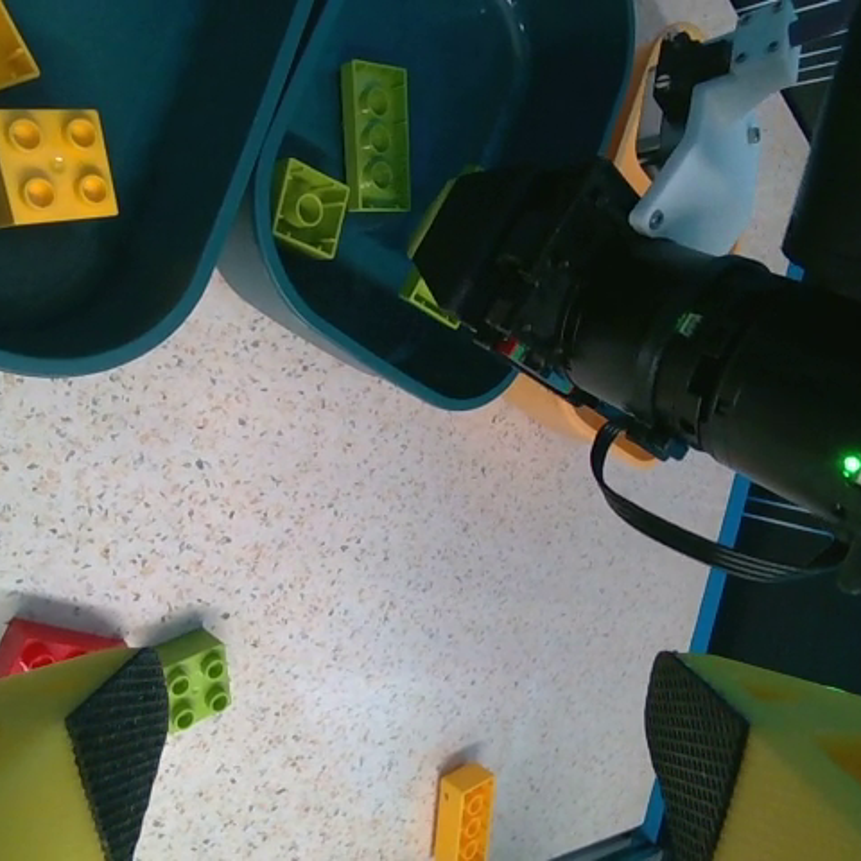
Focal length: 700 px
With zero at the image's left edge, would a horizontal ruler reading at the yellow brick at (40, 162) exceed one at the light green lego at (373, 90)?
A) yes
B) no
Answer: B
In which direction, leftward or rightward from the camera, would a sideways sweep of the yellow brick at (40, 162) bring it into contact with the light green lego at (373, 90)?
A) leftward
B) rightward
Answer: B
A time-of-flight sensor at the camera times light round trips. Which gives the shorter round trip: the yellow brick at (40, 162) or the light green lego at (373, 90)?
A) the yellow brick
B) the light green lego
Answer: A
